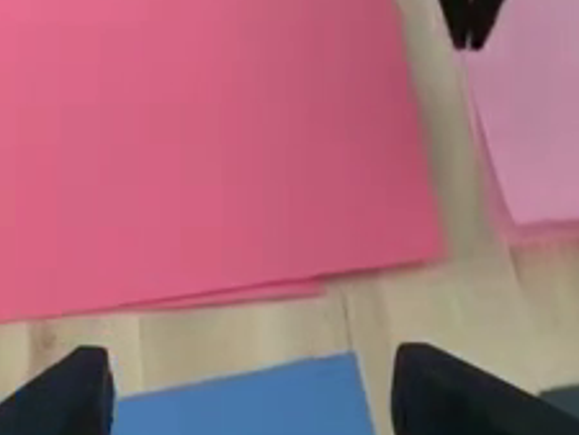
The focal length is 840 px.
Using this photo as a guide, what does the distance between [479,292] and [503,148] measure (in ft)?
0.19

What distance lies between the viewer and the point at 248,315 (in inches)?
11.72

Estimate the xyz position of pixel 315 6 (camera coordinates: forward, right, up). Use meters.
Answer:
(0.360, 0.010, 0.089)

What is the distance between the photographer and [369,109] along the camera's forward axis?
0.33m

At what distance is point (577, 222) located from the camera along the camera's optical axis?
0.29 metres

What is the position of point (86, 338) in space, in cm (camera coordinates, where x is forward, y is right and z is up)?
(30.2, -7.6, -4.5)

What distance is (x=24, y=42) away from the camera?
1.240ft

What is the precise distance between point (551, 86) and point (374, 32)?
73 mm

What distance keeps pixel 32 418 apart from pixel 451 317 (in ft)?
0.73

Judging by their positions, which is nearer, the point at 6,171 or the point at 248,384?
the point at 248,384

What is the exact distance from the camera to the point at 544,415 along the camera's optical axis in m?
0.09

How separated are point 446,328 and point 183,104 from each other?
0.14 m

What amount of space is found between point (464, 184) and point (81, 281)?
0.481ft

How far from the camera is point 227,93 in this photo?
34.5 cm

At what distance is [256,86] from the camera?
1.130 ft

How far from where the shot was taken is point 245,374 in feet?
0.94

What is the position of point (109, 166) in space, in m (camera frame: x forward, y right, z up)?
(0.337, -0.075, 0.021)

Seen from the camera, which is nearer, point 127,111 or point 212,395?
point 212,395

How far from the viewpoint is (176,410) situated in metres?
0.28

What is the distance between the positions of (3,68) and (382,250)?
0.642 feet
